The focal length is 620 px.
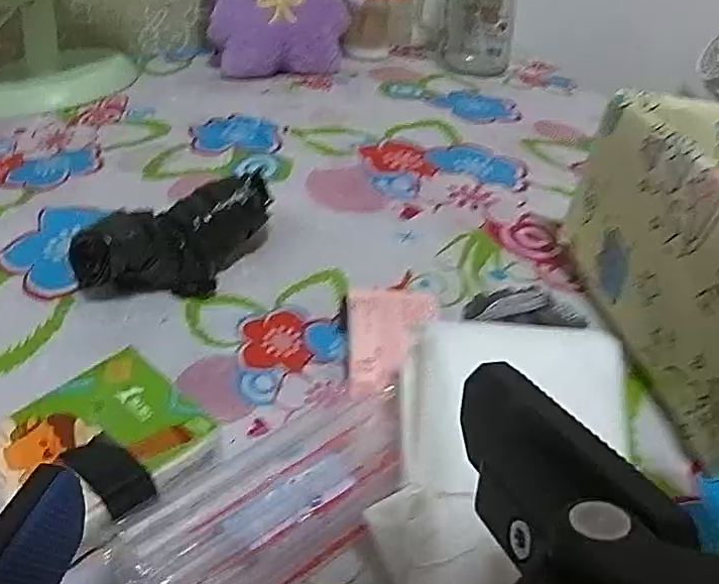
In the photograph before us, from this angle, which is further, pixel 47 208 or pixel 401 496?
pixel 47 208

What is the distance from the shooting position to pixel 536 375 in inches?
7.13

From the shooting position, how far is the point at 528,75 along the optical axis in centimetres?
65.1

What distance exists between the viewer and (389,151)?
434 mm

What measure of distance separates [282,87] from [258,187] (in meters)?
0.282

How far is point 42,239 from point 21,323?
0.076 meters

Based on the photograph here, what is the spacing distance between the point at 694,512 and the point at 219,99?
1.564 ft

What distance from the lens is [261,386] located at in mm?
237

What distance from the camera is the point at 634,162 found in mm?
246

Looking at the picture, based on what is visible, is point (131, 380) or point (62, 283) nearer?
point (131, 380)

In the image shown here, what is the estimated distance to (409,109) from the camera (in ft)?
1.683

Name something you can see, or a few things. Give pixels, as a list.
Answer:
- cloth [452, 420]

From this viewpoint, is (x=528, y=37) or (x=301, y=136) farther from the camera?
(x=528, y=37)

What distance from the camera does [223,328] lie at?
265 millimetres

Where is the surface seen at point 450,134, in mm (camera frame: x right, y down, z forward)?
(71, -122, 469)

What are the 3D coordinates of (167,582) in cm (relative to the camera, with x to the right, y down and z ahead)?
(-5.6, 8.7, 16.5)

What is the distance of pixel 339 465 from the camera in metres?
0.191

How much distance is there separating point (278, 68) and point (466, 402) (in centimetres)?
53.3
